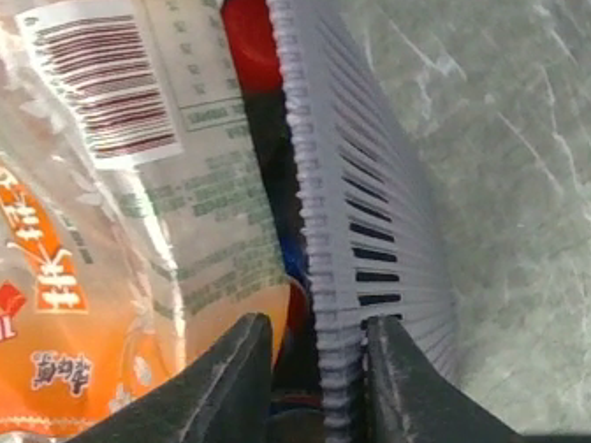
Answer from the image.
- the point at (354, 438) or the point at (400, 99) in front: The point at (354, 438).
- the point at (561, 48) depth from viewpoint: 0.397 meters.
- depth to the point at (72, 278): 0.187 meters.
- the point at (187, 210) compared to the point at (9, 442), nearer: The point at (187, 210).
